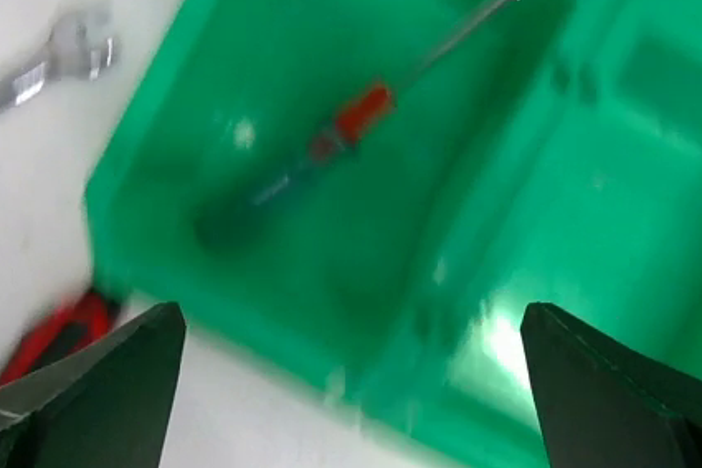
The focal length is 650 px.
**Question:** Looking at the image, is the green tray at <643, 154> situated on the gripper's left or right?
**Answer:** Going by the photo, right.

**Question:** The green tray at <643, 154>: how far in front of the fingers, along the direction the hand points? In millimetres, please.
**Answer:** Something like 120 millimetres.

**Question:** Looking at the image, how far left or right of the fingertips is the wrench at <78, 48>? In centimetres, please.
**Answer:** Looks like 11.7 centimetres left.

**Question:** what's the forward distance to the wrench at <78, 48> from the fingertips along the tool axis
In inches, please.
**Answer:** Roughly 6.2 inches ahead of the tips.

